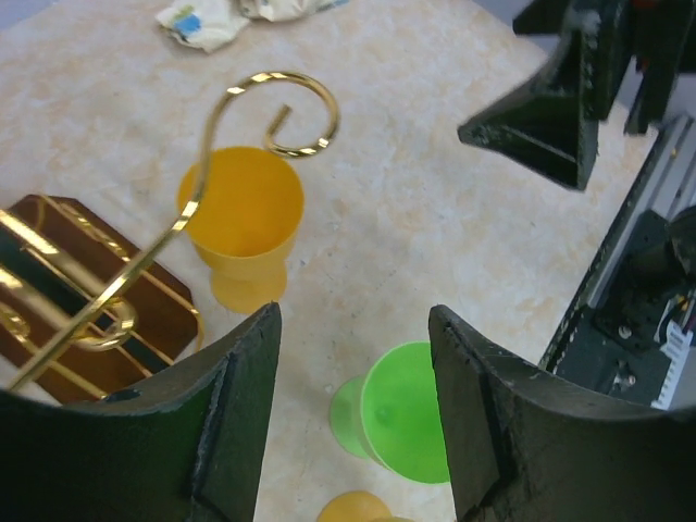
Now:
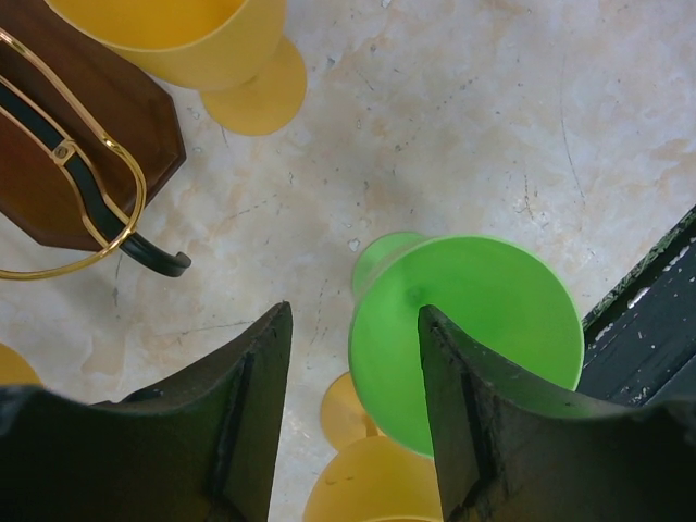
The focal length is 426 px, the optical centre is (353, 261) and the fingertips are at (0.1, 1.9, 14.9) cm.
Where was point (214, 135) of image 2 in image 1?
[221, 315]
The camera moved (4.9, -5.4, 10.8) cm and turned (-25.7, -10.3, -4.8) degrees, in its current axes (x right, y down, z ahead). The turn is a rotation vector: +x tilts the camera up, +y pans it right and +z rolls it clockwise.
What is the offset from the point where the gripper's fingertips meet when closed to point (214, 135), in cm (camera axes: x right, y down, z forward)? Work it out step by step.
Match in image 1: (221, 315)
Lens distortion: small
With the camera's turn undone = (221, 315) rotated by (25.7, 10.3, 4.8) degrees = (302, 112)
Shift in x = 302 − 214 = 88 px
Pixels from centre = 302 − 353 = -51 px
Depth = (focal length × move right − pixels from centre × move ahead) ÷ shift = (426 × 4.9 − (-51) × 10.8) ÷ 88 = (2087.4 − (-550.8)) ÷ 88 = 2638.2 ÷ 88 = 30.0 cm
Right of the camera = (x − centre x) × depth ÷ focal length = (214 − 353) × 30.0 ÷ 426 = -9.8 cm
Down from the camera = (y − centre y) × depth ÷ focal length = (135 − 261) × 30.0 ÷ 426 = -8.9 cm
From the fingertips = (right, down, depth) − fingertips = (-9.8, -8.9, 30.0) − (0.1, 1.9, 14.9) = (-9.9, -10.8, 15.1) cm
Between the fingers? no
